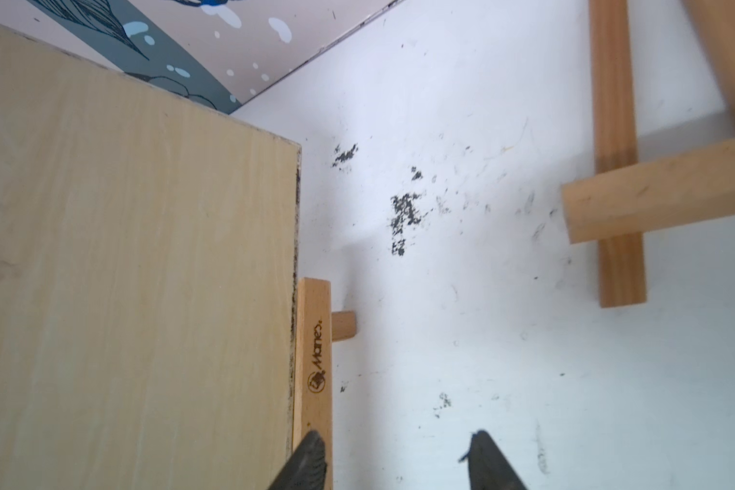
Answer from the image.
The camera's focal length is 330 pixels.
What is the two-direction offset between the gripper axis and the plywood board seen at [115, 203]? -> Left by 136 mm, then up by 41 mm.
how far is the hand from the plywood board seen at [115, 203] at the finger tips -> About 167 mm.
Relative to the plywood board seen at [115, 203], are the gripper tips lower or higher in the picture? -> Lower.
